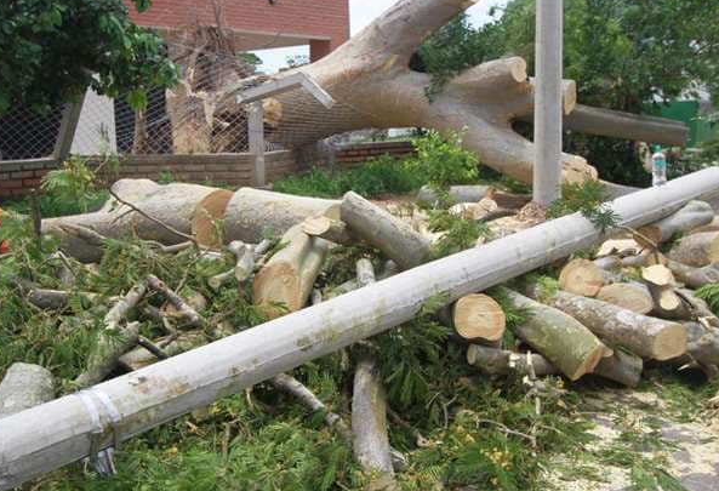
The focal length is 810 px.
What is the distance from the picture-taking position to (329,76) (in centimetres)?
1058

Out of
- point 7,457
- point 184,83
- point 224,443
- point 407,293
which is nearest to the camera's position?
point 7,457

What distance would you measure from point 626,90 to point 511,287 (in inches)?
277

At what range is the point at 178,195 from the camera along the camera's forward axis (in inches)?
234

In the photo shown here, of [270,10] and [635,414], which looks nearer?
[635,414]

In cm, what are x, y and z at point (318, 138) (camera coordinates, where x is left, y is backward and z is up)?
(64, -1254, 165)

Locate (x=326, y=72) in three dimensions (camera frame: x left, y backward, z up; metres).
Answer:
(0.43, -10.63, 2.28)

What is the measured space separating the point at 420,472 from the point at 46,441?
1540mm

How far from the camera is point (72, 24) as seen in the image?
7.45m

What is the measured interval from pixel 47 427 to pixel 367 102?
8732 mm

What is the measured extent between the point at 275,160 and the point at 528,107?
3.68 meters

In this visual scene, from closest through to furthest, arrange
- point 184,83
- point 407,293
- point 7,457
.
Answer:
1. point 7,457
2. point 407,293
3. point 184,83

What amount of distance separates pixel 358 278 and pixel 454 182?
5565 millimetres

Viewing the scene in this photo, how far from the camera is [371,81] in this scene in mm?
10740

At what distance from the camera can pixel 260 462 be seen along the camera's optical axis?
3030 mm

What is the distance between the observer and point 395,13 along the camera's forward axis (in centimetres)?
1033

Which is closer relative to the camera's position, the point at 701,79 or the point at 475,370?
the point at 475,370

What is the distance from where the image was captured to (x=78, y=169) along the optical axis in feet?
14.0

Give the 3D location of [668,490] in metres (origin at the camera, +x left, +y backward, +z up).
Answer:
(-1.26, -3.36, -1.00)

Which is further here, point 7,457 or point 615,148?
point 615,148

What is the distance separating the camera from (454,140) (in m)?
7.35

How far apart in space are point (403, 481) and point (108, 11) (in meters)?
5.65

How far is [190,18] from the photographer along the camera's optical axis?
42.9 feet
